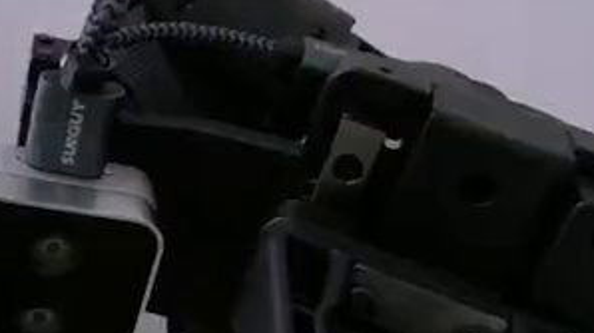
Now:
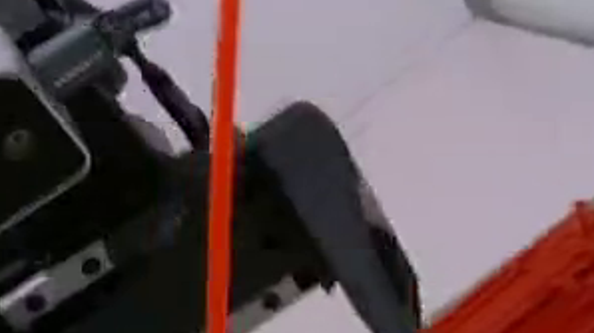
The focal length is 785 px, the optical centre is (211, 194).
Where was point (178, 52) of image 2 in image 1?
hidden
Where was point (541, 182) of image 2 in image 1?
out of view
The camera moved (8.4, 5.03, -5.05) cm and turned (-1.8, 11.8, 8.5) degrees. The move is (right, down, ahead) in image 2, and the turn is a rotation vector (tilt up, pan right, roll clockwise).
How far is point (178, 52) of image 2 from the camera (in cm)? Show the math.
Same point in image 1: hidden, so can't triangulate
Depth ≈ 89.2 cm
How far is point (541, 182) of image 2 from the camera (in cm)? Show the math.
Same point in image 1: out of view, so can't triangulate
Depth ≈ 64.5 cm
